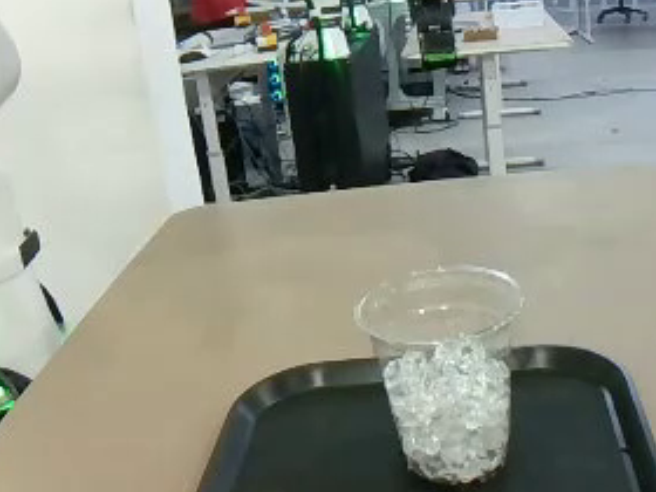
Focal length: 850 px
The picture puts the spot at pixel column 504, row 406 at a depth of 44.4 cm.
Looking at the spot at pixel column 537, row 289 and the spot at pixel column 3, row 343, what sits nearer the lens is the spot at pixel column 537, row 289.
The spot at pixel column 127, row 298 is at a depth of 81.0 cm.
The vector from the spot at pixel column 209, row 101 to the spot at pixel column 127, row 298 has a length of 241.0 cm.
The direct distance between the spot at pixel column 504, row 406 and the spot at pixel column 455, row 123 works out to 441.7 cm.
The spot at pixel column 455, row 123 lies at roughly 474.7 cm from the camera.
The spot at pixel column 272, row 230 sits 91.0 cm from the camera.
